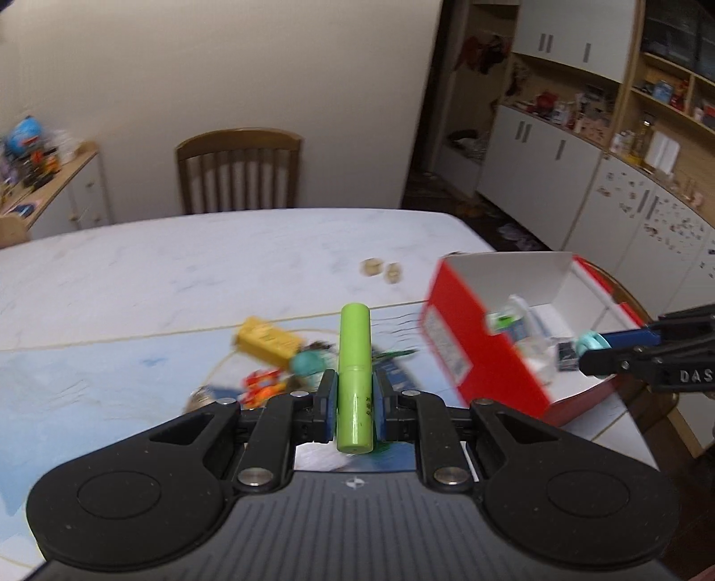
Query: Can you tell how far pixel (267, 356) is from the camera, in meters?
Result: I'd estimate 0.351m.
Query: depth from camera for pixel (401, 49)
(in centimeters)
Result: 104.4cm or so.
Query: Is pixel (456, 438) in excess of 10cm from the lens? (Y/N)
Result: N
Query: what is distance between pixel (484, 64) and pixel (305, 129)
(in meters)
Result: roughly 2.423m
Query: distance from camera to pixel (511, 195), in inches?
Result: It's about 90.0in away.
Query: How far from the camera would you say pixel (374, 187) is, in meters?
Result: Maybe 1.443m.
